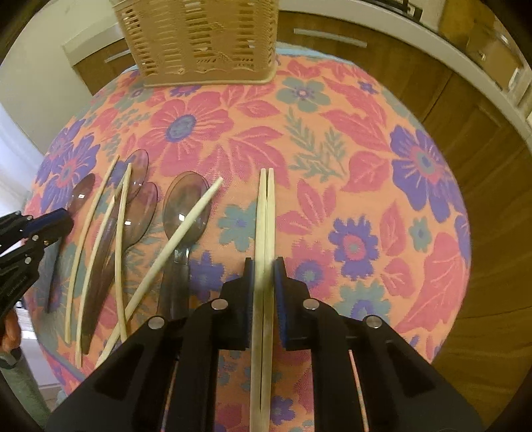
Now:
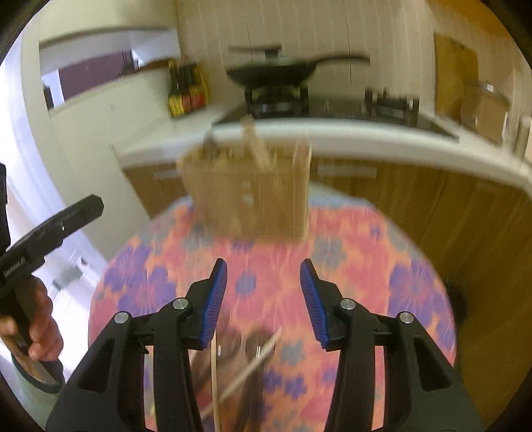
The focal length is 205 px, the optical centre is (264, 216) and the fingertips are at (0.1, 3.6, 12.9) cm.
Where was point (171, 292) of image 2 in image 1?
[92, 157]
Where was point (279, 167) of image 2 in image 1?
out of view
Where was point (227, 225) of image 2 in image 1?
[168, 69]
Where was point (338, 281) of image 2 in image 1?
[316, 126]
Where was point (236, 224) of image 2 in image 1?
[179, 66]
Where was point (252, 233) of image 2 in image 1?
[199, 74]
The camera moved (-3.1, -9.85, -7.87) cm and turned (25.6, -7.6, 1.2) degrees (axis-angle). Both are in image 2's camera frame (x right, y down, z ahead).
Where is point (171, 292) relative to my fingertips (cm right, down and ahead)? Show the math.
Match in image 1: (92, 157)
Lens distortion: too large to triangulate
Depth by eye ≈ 28.3 cm
Right of the camera ≈ -14.7 cm
Down from the camera ≈ 12.1 cm
From the fingertips = (right, down, depth) − fingertips = (-14.7, 12.1, 28.3) − (0.1, 3.6, 12.9) = (-14.8, 8.5, 15.4) cm
Between the fingers? no
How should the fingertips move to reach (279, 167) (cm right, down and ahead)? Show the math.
Match in image 1: out of view, so can't triangulate
Depth by eye ≈ 23.2 cm
Right of the camera ≈ 1.6 cm
Down from the camera ≈ -5.7 cm
From the fingertips = (right, down, depth) − fingertips = (1.6, -5.7, 23.2) − (0.1, 3.6, 12.9) = (1.5, -9.3, 10.3) cm
Between the fingers? no
